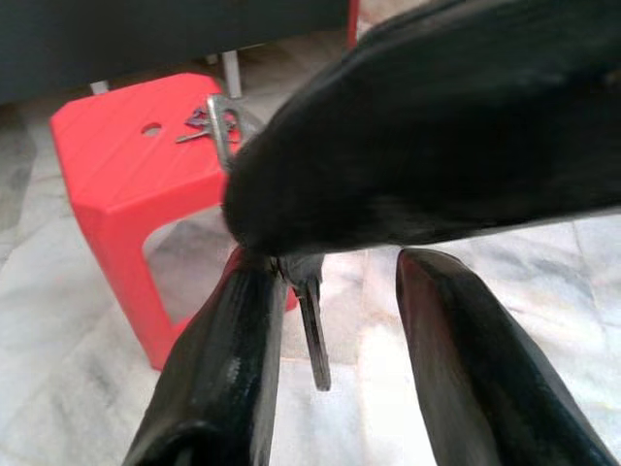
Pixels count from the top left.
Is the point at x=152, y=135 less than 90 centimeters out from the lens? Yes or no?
yes
